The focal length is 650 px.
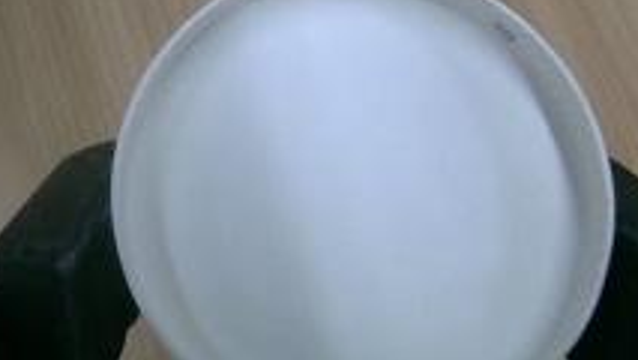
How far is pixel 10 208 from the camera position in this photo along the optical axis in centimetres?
26.0

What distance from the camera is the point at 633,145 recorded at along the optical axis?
288mm

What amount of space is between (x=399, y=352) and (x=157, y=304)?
2.7 cm

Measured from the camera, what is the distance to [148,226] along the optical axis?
2.89 inches

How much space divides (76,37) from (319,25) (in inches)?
9.10

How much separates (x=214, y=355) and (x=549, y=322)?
38mm

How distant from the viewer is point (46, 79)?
27.4 cm

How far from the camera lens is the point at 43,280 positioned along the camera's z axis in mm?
67

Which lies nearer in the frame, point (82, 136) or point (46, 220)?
point (46, 220)

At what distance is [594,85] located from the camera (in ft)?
0.96

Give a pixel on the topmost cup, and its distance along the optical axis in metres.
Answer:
[363,196], 0.077 metres

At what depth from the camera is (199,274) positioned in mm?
74

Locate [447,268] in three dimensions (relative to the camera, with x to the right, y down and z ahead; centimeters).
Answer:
(1.5, 1.0, 7.6)

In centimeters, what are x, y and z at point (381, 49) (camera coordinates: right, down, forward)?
(0.8, -1.6, 8.0)

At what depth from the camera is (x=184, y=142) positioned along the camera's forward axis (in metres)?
0.08

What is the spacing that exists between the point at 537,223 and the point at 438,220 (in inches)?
0.46

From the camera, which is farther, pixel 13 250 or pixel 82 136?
pixel 82 136
